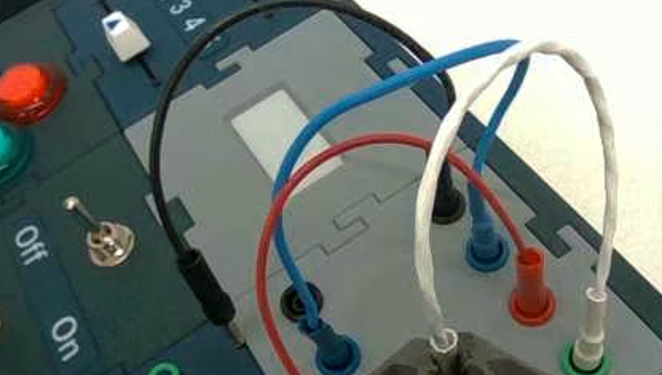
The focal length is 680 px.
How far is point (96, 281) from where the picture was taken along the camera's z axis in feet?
0.81

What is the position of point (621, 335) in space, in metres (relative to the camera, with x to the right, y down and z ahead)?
(0.083, 0.042, 0.184)

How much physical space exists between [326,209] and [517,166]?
67 millimetres

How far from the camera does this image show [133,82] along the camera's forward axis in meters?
0.30

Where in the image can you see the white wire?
[610, 161]

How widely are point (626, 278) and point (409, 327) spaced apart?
6.7 cm

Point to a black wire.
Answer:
(193, 275)

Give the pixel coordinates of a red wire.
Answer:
(372, 139)

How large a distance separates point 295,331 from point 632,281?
0.342 feet

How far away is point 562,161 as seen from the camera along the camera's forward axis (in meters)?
0.32

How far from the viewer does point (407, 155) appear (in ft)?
0.79

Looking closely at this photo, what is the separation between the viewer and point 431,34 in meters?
0.40

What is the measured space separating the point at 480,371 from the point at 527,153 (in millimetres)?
236

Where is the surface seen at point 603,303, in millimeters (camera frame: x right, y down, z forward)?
(68, 29, 160)

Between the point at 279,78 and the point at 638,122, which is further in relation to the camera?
the point at 638,122

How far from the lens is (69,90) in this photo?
1.013ft

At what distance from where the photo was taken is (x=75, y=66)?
31.7 centimetres

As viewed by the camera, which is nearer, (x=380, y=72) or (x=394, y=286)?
(x=394, y=286)

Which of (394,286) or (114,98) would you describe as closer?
(394,286)

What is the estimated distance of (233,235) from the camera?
0.792ft

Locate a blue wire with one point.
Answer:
(370, 94)
